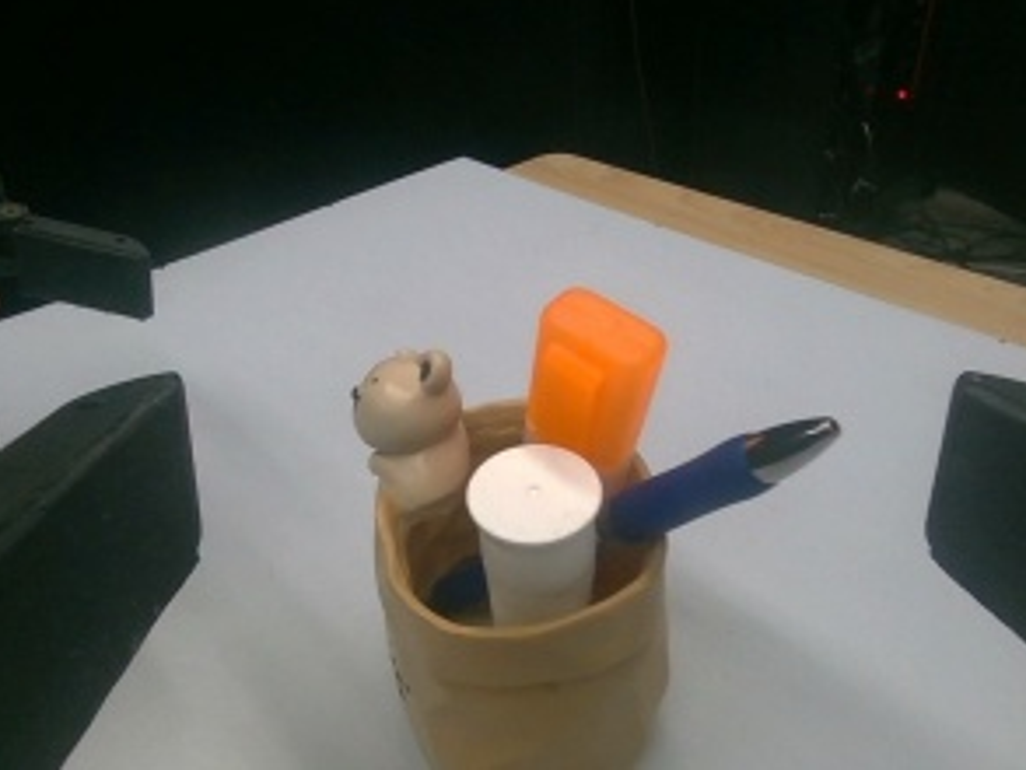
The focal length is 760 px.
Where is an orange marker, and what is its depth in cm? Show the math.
Position in the image: (600, 348)
Edge pixels: (568, 447), (612, 307)
Apparent size = √((612 − 568)² + (447 − 307)²) = 147 px
Actual size ≈ 3.2 cm
Depth = focal length × actual size / apparent size = 760 × 3.2 / 147 = 16.5 cm
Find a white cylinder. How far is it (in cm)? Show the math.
Position in the image: (534, 498)
Edge pixels: (481, 535), (593, 535)
Apparent size = 593 − 481 = 112 px
Actual size ≈ 2.2 cm
Depth = focal length × actual size / apparent size = 760 × 2.2 / 112 = 14.9 cm
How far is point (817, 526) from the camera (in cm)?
26.7
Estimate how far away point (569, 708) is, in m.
0.165
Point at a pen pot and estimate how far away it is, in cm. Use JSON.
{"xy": [534, 694], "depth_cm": 16.0}
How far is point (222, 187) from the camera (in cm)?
109.8
